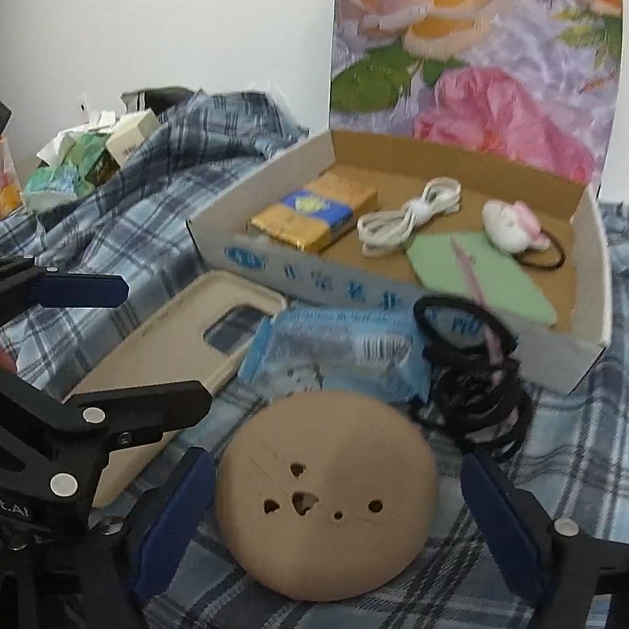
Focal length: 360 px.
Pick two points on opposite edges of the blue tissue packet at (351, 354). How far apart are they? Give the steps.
Actual size ~ 7.3 cm
Edge pixels: (249, 352), (423, 357)
Size in the image = sqrt((423 - 249)**2 + (357 - 352)**2) = 174 px
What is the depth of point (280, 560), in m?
0.101
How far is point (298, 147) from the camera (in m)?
0.263
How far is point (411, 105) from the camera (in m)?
0.284
